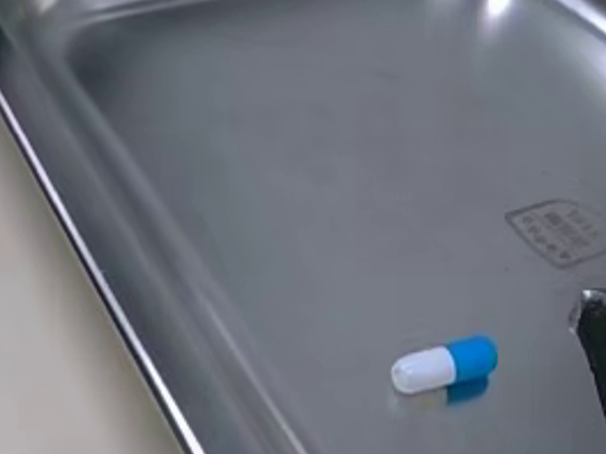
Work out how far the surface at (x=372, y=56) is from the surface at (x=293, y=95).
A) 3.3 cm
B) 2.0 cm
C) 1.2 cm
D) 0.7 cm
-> A)
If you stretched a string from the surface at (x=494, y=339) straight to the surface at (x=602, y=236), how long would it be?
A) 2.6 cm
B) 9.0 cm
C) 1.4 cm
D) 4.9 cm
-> D)
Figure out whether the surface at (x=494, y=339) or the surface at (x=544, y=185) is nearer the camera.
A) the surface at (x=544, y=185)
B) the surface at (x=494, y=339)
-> B)
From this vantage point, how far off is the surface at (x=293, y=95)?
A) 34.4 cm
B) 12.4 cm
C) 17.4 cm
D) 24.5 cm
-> D)
